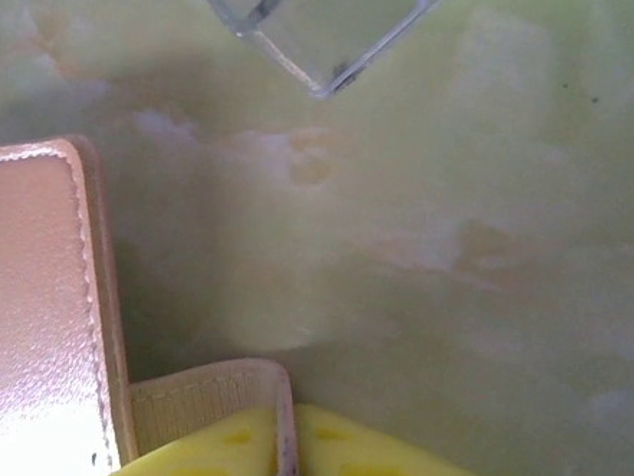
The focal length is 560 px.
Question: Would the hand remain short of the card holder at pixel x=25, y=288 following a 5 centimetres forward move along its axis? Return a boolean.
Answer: false

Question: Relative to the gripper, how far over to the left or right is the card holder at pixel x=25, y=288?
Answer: left by 52 millimetres

